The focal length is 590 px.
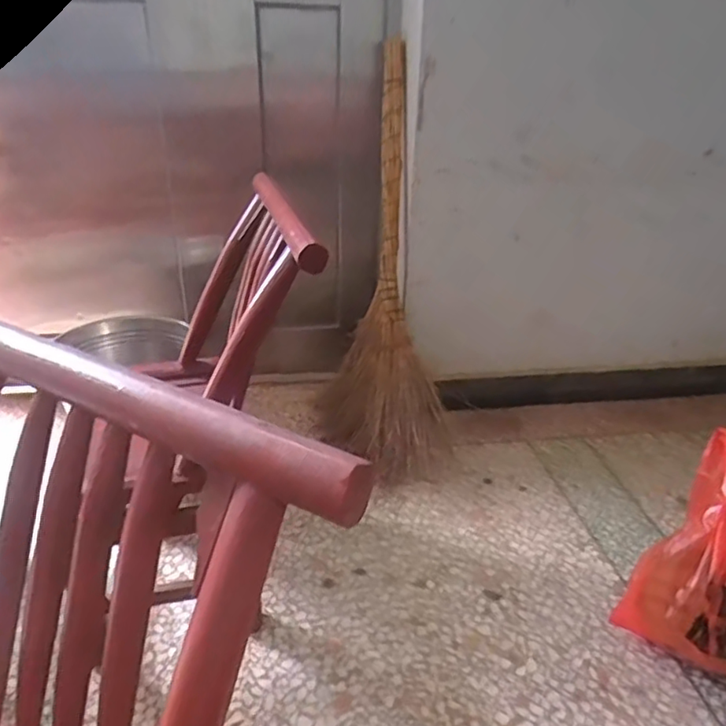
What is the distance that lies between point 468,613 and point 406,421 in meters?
0.400

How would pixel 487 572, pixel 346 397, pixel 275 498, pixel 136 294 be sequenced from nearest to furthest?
pixel 275 498 → pixel 487 572 → pixel 346 397 → pixel 136 294

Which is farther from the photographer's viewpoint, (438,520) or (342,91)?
(342,91)

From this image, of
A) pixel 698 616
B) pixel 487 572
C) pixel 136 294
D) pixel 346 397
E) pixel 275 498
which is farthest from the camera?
pixel 136 294

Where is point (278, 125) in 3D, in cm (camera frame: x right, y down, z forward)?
(-20.0, -56.1, 139.8)

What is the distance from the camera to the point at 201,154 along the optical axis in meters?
1.488

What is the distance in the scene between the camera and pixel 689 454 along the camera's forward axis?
4.515 feet

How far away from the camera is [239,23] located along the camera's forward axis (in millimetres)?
1271

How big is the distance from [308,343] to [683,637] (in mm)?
1144

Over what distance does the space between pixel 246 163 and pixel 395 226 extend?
452mm

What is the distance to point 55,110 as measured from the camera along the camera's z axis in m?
1.396

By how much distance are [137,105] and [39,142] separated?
0.251 metres

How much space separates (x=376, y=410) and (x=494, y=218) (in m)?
0.574

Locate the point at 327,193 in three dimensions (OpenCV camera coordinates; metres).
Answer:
(-0.087, -0.420, 1.466)

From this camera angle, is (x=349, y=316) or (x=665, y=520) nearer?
(x=665, y=520)

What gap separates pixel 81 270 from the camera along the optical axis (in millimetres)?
1591

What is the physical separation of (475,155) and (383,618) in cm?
91.7

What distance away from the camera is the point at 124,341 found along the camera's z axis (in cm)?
130.8

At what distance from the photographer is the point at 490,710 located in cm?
86.1

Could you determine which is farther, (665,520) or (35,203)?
(35,203)

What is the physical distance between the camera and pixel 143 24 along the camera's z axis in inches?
51.53

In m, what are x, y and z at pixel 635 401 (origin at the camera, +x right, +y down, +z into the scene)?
(0.682, 0.097, 1.480)

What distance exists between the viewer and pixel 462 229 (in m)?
1.558
